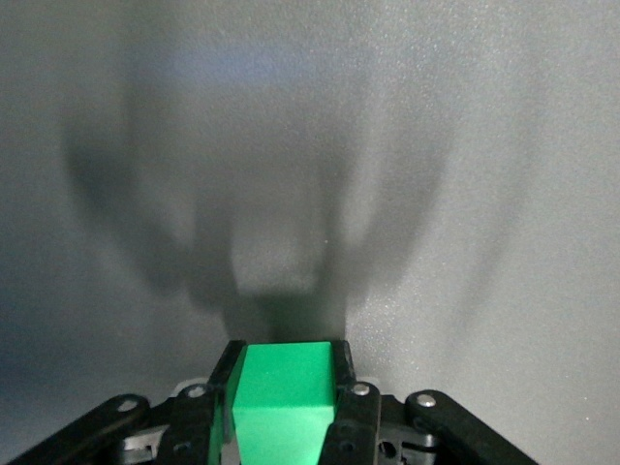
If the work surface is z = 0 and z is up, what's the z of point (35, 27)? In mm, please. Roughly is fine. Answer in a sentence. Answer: Its height is 0 mm.
